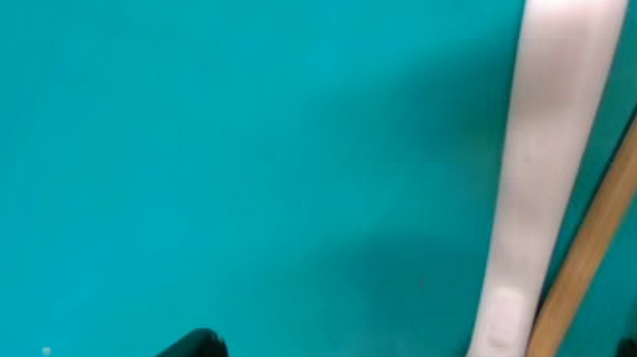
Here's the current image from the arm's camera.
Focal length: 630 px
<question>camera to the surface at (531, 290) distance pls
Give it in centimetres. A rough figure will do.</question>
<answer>13 cm.</answer>
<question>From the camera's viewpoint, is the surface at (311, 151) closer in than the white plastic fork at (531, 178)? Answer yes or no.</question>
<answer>No.</answer>
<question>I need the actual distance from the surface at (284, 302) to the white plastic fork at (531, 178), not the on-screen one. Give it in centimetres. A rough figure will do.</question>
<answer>7 cm.</answer>
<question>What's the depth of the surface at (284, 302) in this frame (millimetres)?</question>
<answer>166 mm.</answer>
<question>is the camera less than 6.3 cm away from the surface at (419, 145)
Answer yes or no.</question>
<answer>No.</answer>
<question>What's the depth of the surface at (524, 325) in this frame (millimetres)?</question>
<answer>135 mm.</answer>
